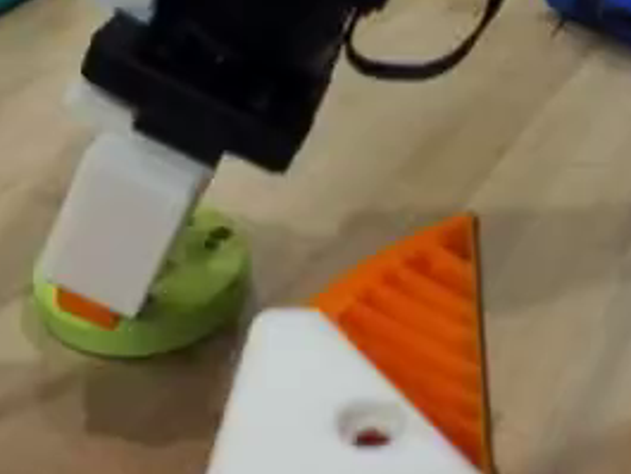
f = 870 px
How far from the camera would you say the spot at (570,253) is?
Approx. 0.433 metres
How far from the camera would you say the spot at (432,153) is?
Approx. 0.501 metres
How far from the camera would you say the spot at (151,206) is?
Approx. 0.287 metres
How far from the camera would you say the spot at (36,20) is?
Approx. 0.618 metres
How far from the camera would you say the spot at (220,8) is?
Approx. 0.253 metres
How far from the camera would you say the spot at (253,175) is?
Approx. 0.482 metres
